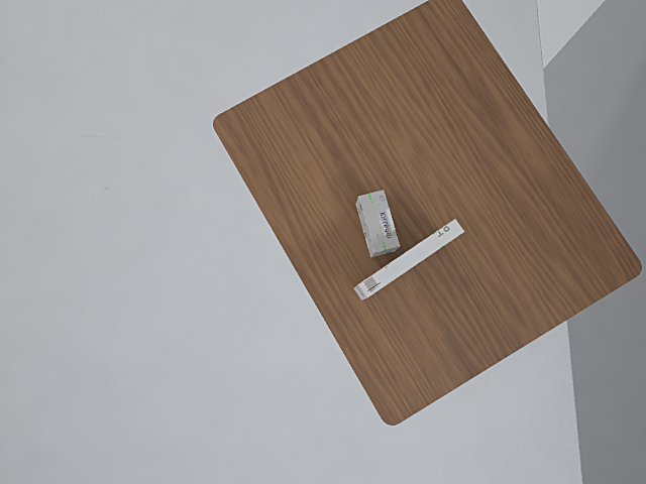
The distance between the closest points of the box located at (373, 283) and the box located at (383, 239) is 8 millimeters.
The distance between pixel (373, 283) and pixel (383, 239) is 57 millimeters.
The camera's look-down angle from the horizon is 82 deg.
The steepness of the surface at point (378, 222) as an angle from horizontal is 0 deg.
